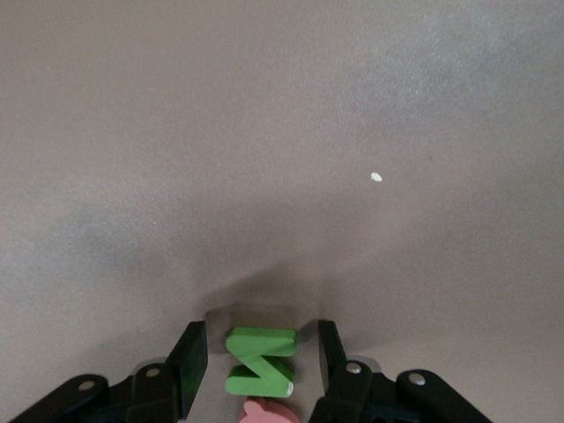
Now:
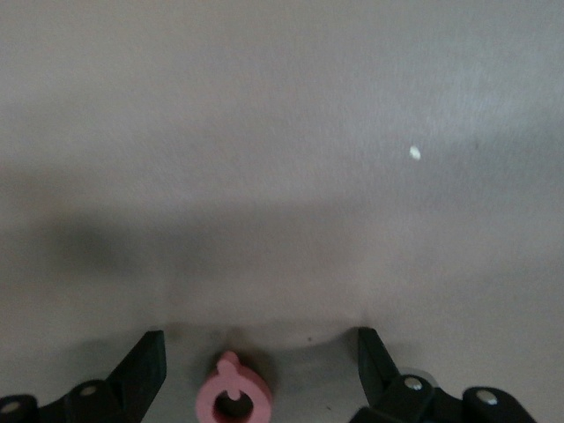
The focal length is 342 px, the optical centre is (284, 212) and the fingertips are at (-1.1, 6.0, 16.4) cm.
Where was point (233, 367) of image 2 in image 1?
[259, 406]
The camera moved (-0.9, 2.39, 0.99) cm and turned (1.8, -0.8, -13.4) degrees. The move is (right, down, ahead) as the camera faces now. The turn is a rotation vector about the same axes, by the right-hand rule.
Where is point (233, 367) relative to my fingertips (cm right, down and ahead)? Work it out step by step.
Same point in image 1: (259, 406)
Lens distortion: small
With the camera's turn undone = (259, 406) rotated by (-1.8, 0.8, 13.4) degrees = (217, 409)
Shift in y = 409 - 367 = 42 px
Pixels from centre = 409 - 212 = 197 px
Depth = (focal length * move down - pixels from centre * move ahead) / shift = (342 * 2.39 - 197 * 0.99) / 42 = (817.38 - 195.03) / 42 = 622.35 / 42 = 14.8 cm
Right of the camera = (x - centre x) * depth / focal length = (233 - 284) * 14.8 / 342 = -2.2 cm
Down from the camera = (y - centre y) * depth / focal length = (367 - 212) * 14.8 / 342 = 6.7 cm
From the fingertips = (right, down, depth) - fingertips = (-2.2, 6.7, 14.8) - (-1.1, 6.0, 16.4) = (-1.1, 0.7, -1.6) cm
Between the fingers? yes
